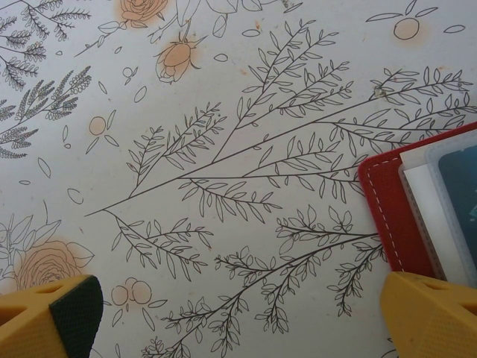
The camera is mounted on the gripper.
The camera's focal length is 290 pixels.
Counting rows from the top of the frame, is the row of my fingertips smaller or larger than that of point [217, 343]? The row number is smaller for the fingertips.
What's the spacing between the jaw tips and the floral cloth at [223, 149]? It measures 2.1 in.
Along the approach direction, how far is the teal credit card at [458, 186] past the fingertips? Still 0.3 in.
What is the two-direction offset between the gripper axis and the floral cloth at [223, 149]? The in-plane displacement from the gripper axis to the floral cloth at [223, 149] amounts to 0.3 in left and 1.3 in up.
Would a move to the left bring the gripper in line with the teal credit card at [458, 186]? No
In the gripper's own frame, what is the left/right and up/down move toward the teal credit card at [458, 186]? The gripper should go 2.5 in right and 1.3 in up.
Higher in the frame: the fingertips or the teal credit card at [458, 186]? The teal credit card at [458, 186] is higher in the frame.
